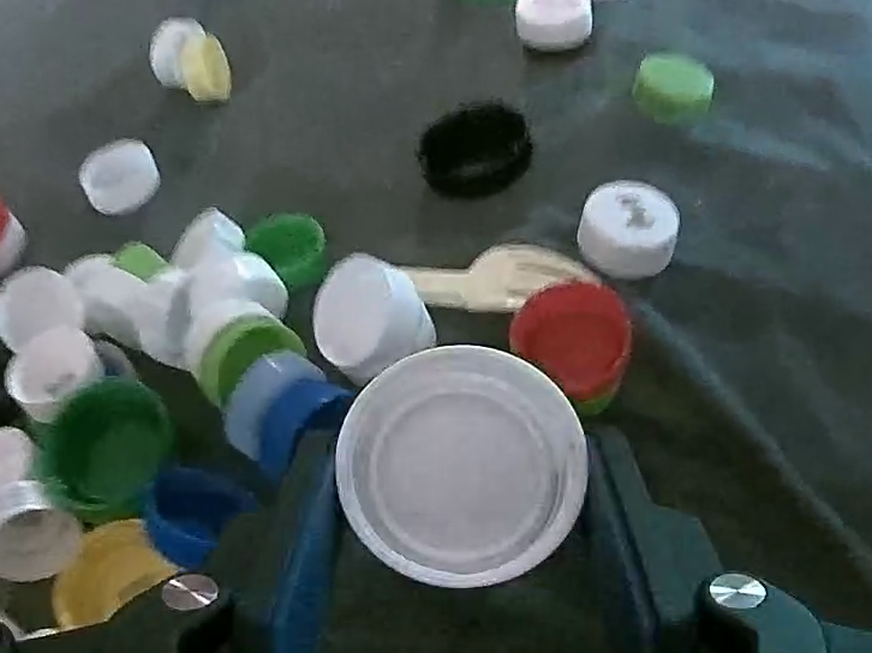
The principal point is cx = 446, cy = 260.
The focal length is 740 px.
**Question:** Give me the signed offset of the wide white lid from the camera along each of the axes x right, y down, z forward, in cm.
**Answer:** 0.2, 3.1, 11.0

